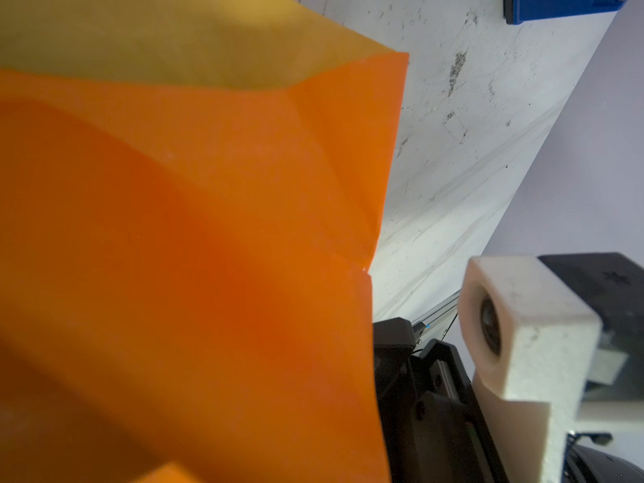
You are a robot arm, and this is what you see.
The picture puts point (x=585, y=234) at a depth of 45 cm.
Between point (x=316, y=381) and point (x=465, y=43), the one closer to the camera is point (x=316, y=381).
The distance from the camera to point (x=591, y=188) exceeds that to point (x=405, y=141) by 23 cm.
The camera sees point (x=595, y=201) at a depth of 44 cm.
The z-distance from the camera to point (x=447, y=153) is 25 cm.
Point (x=316, y=381) and point (x=465, y=43) sit about 23 cm from each other.
The actual distance between point (x=595, y=201) and point (x=405, y=141) is close to 46 cm.
